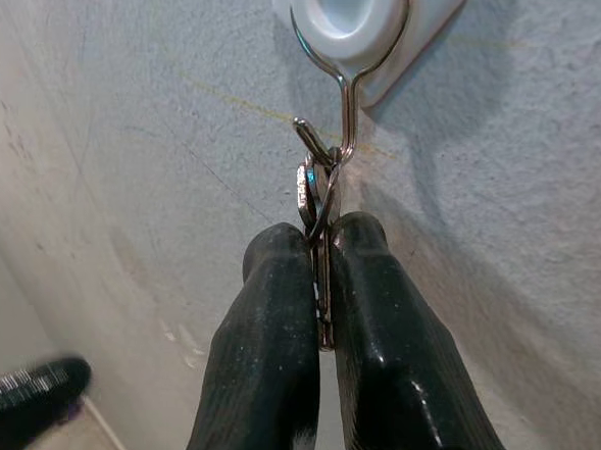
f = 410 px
From where the picture was taken, the spot at pixel (440, 1) is about 8.8 cm away.
Along the camera's viewing axis, the spot at pixel (428, 288) is 12.7 cm out.
Along the camera's viewing axis, the spot at pixel (350, 132) is 10.9 cm out.
The distance from the camera to the spot at pixel (401, 10) is 9.0 cm.
